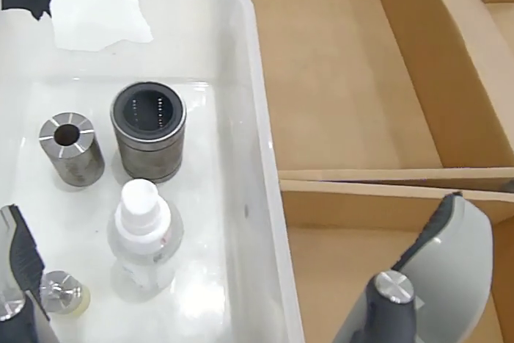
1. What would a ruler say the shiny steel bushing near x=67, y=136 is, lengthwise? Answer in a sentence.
At its longest, the shiny steel bushing near x=67, y=136 measures roughly 2.3 inches.
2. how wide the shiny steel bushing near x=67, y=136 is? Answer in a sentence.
Side to side, the width of the shiny steel bushing near x=67, y=136 is about 1.4 inches.
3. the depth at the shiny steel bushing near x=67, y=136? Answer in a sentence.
Measured from the camera, the shiny steel bushing near x=67, y=136 is 10.2 inches away.
